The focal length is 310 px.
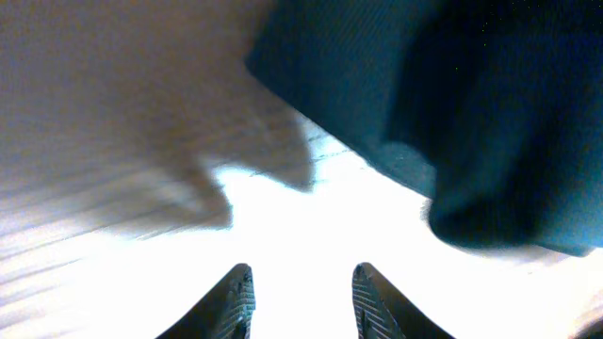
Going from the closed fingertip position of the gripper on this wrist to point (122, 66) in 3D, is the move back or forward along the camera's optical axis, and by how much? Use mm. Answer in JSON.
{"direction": "back", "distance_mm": 17}

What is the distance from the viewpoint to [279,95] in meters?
0.09

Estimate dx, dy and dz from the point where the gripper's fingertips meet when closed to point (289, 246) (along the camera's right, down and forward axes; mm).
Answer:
(-5, -4, 24)

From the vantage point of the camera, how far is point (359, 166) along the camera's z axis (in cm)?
11.3

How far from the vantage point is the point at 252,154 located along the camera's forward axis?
0.324ft

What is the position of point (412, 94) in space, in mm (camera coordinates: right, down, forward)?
(36, -26, 103)

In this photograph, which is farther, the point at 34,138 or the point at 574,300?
the point at 574,300

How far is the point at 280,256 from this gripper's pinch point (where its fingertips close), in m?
0.03

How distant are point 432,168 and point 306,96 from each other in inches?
2.34

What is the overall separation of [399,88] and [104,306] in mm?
126

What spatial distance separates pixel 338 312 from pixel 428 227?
0.06 m

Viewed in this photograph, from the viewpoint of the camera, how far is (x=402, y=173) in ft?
0.38

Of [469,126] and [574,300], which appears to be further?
[574,300]

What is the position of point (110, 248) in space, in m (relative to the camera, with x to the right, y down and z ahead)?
(-0.062, 0.025, 0.098)

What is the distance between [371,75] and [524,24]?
49 millimetres

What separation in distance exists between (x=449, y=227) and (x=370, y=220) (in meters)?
0.04

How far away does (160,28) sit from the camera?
0.253 feet

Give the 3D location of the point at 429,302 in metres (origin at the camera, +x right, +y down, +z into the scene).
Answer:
(0.068, 0.072, 0.164)

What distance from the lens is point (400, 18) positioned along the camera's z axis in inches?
3.54

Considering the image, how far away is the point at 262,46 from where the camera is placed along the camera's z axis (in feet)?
0.28

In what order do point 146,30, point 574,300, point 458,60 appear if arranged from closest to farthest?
point 146,30, point 458,60, point 574,300

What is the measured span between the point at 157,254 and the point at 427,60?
111 mm

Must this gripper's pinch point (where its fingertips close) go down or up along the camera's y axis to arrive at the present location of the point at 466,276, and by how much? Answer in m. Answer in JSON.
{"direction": "down", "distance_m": 0.023}

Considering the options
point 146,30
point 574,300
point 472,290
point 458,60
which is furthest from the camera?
point 574,300

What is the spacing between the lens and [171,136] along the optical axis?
0.09 m

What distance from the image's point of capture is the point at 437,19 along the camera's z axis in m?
0.09

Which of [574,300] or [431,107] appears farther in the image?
[574,300]
